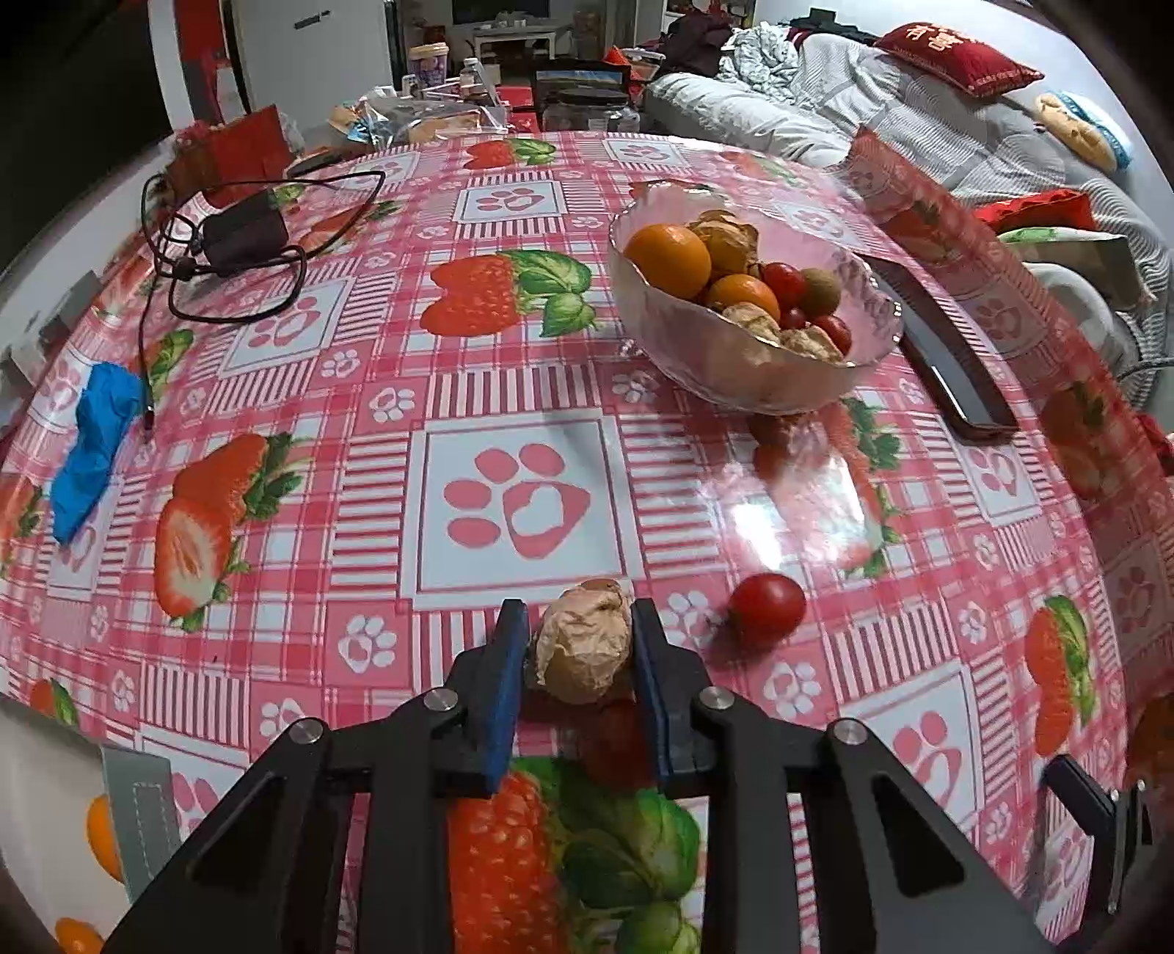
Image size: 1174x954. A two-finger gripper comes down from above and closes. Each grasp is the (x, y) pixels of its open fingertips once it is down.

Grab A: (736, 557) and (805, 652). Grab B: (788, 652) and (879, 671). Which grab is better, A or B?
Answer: A

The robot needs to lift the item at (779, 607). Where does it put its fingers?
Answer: [[719, 558], [792, 675]]

